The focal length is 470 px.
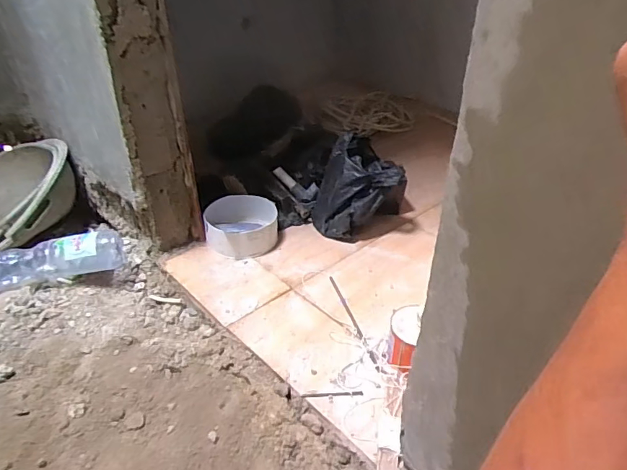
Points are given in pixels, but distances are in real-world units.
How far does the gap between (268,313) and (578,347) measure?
0.790 metres

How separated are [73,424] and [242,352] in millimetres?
309

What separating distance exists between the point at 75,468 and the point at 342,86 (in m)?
2.016

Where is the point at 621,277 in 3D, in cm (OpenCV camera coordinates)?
(12.6, 1.7, 19.7)

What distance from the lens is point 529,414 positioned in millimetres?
219

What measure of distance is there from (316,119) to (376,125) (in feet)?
0.756

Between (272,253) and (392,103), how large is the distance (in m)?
1.097

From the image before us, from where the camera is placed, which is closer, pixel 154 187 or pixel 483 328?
pixel 483 328

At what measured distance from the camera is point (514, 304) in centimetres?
37.8

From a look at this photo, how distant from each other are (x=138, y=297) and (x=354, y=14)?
1850mm

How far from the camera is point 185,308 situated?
39.91 inches

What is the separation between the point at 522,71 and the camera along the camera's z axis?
0.313m

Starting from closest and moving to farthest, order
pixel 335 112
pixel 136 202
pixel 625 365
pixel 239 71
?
pixel 625 365 < pixel 136 202 < pixel 335 112 < pixel 239 71

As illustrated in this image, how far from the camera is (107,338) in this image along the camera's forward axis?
930 millimetres

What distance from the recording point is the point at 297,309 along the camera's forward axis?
0.963 m

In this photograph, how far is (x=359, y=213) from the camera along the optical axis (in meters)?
1.138

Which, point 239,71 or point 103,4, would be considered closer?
point 103,4

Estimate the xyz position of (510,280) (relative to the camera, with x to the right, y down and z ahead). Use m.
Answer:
(0.155, 0.036, 0.375)

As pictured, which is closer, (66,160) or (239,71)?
(66,160)

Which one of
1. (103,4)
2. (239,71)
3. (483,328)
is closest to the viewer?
(483,328)

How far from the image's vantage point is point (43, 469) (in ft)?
2.329

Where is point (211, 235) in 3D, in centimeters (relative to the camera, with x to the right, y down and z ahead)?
(-24.4, 0.1, 110.9)

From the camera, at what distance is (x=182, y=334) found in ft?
3.116
